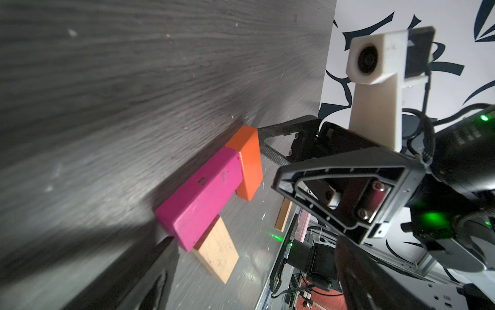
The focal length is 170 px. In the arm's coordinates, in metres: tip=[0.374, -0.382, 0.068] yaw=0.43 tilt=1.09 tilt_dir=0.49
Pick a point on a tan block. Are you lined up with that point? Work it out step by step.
Tan block: at (214, 250)
Spot straight below the gripper: (208, 225)
Error right in the picture ≈ 0.005 m
Error up in the picture ≈ -0.028 m
Picture right, in the arm's axes = (cos(yaw), sin(yaw)) = (cos(0.43), sin(0.43)) = (0.909, 0.417)
Picture up, in the arm's axes = (-sin(yaw), cos(yaw)) = (-0.417, 0.909)
Move = error right × picture right + error up × picture up = 0.005 × (0.909, 0.417) + (-0.028) × (-0.417, 0.909) = (0.016, -0.023) m
Goal = tip + move = (0.374, -0.382) + (0.016, -0.023) = (0.390, -0.405) m
Distance to move = √(0.016² + (-0.023)²) = 0.028 m
Lined up (within 0.02 m)? 0.028 ≥ 0.02, so no
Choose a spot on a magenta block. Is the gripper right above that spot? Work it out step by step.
Magenta block: at (186, 213)
Spot straight below the gripper: (208, 225)
Error right in the picture ≈ -0.013 m
Error up in the picture ≈ 0.019 m
Picture right, in the arm's axes = (cos(yaw), sin(yaw)) = (cos(0.43), sin(0.43)) = (0.909, 0.417)
Picture up, in the arm's axes = (-sin(yaw), cos(yaw)) = (-0.417, 0.909)
Move = error right × picture right + error up × picture up = -0.013 × (0.909, 0.417) + 0.019 × (-0.417, 0.909) = (-0.020, 0.012) m
Goal = tip + move = (0.374, -0.382) + (-0.020, 0.012) = (0.354, -0.370) m
Distance to move = √((-0.020)² + 0.012²) = 0.023 m
Lined up (within 0.02 m)? 0.023 ≥ 0.02, so no
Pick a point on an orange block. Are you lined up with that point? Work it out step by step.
Orange block: at (245, 142)
Spot straight below the gripper: (208, 225)
Error right in the picture ≈ 0.044 m
Error up in the picture ≈ 0.036 m
Picture right, in the arm's axes = (cos(yaw), sin(yaw)) = (cos(0.43), sin(0.43)) = (0.909, 0.417)
Picture up, in the arm's axes = (-sin(yaw), cos(yaw)) = (-0.417, 0.909)
Move = error right × picture right + error up × picture up = 0.044 × (0.909, 0.417) + 0.036 × (-0.417, 0.909) = (0.025, 0.051) m
Goal = tip + move = (0.374, -0.382) + (0.025, 0.051) = (0.399, -0.331) m
Distance to move = √(0.025² + 0.051²) = 0.057 m
Lined up (within 0.02 m)? 0.057 ≥ 0.02, so no
